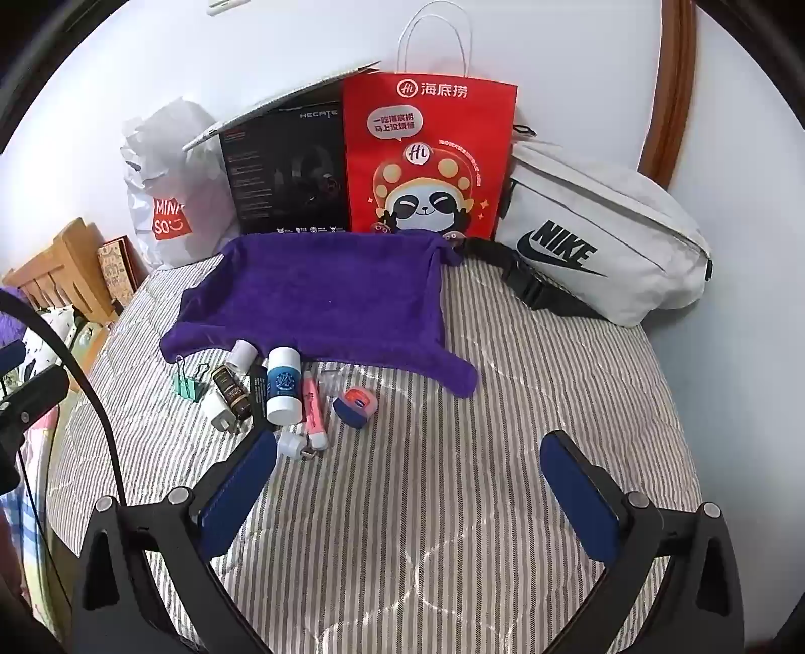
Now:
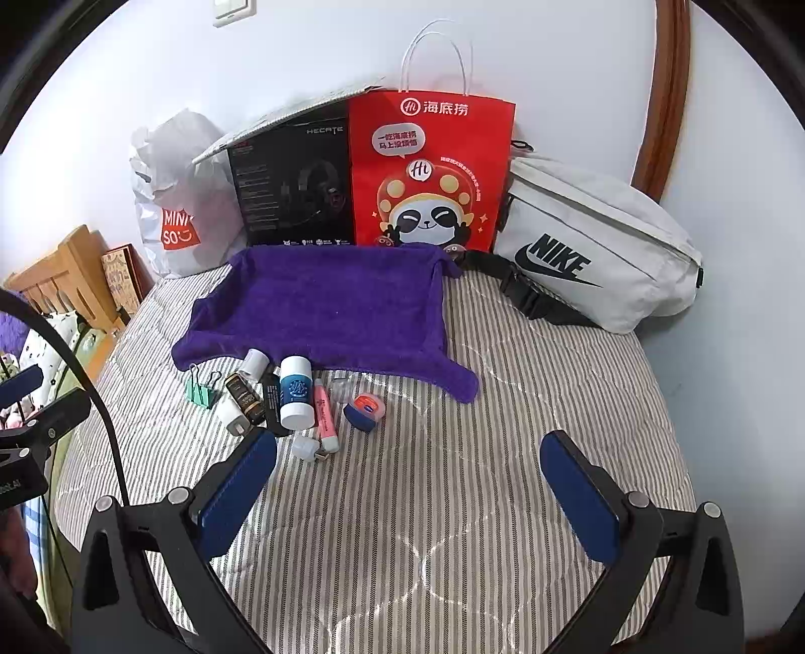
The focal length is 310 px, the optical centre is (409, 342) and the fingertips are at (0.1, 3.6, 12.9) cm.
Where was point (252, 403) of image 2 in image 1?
[239, 397]
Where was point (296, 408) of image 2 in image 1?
[283, 402]
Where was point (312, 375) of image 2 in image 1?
[302, 367]
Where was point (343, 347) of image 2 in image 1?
[336, 339]
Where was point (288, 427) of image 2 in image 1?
[275, 422]
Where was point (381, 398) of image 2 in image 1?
[374, 392]
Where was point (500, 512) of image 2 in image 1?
[499, 516]
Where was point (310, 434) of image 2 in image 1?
[298, 430]
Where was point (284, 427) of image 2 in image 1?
[270, 422]
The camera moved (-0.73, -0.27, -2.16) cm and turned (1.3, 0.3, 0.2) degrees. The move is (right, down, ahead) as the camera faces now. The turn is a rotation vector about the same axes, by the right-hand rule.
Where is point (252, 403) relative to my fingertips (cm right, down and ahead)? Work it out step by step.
In image 1: (239, 397)
Lens distortion: too large to triangulate
Depth ≈ 31.3 cm
Right of the camera ≈ -17.6 cm
Down from the camera ≈ 6.9 cm
From the fingertips = (right, down, depth) − fingertips = (-17.6, 6.9, 31.3) − (0.1, 3.6, 12.9) = (-17.7, 3.3, 18.4) cm
Between the fingers? no
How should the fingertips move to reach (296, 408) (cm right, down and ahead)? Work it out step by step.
In image 1: (283, 402)
Lens distortion: too large to triangulate
Depth ≈ 28.7 cm
Right of the camera ≈ -11.1 cm
Down from the camera ≈ 6.6 cm
From the fingertips = (right, down, depth) − fingertips = (-11.1, 6.6, 28.7) − (0.1, 3.6, 12.9) = (-11.2, 3.0, 15.8) cm
Between the fingers? no
